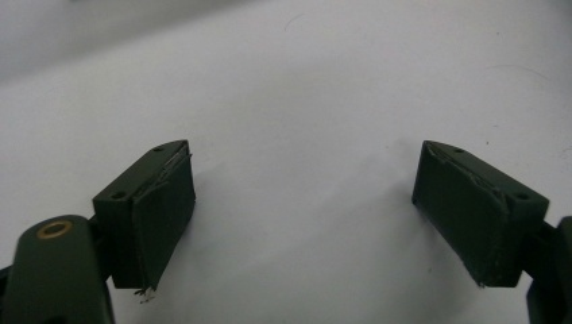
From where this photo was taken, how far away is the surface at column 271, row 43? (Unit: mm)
139 mm
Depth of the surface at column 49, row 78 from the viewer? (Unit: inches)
5.1 in
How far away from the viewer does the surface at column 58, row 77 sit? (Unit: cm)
13.0 cm
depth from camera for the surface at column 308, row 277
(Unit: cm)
9.5 cm
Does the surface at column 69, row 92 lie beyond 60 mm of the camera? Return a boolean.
True
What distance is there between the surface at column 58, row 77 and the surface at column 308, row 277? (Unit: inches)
5.4 in
